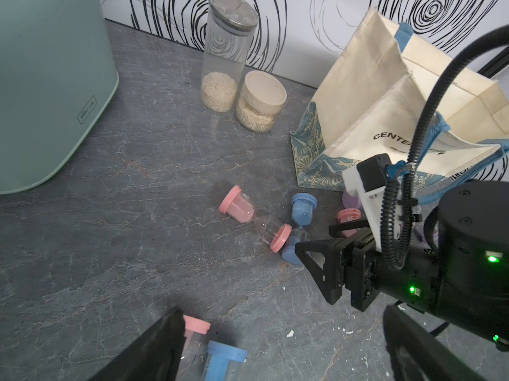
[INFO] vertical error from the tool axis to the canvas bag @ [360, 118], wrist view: 4.3 cm up
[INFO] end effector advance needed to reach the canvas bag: 23.0 cm
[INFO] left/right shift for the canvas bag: 10.2 cm right
